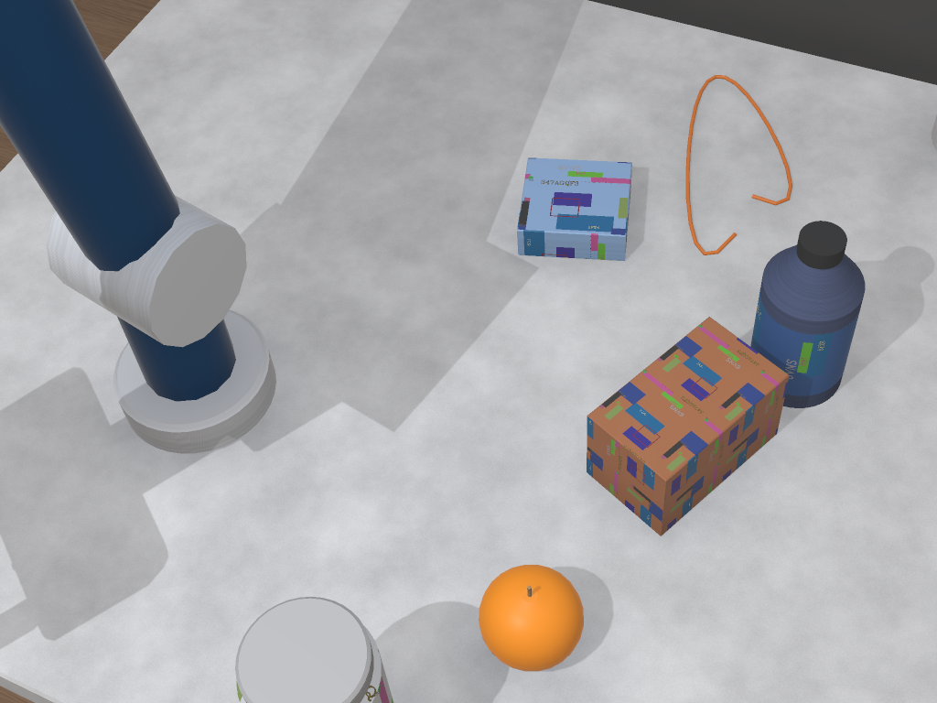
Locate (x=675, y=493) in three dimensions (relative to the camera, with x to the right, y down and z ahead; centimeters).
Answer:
(13.3, 9.1, 84.6)

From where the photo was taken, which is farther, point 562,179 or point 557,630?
point 562,179

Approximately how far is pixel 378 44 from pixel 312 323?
1.064ft

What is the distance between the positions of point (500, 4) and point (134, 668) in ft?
2.268

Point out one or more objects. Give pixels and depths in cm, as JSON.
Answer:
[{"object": "box", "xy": [575, 209], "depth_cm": 102.0}]

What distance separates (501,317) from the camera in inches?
39.31

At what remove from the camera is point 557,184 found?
1.037 m

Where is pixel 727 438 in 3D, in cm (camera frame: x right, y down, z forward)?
(16.8, 5.6, 85.3)

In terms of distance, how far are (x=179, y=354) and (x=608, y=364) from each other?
1.006ft

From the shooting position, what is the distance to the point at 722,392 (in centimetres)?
85.8

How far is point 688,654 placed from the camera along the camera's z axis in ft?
2.707

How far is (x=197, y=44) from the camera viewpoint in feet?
3.996

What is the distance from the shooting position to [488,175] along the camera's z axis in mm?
1090

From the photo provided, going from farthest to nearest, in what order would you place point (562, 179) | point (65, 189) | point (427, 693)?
point (562, 179), point (427, 693), point (65, 189)

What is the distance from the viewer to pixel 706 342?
0.883 m

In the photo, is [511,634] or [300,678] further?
[511,634]

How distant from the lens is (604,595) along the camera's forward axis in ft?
2.799

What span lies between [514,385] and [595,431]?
11.4 centimetres
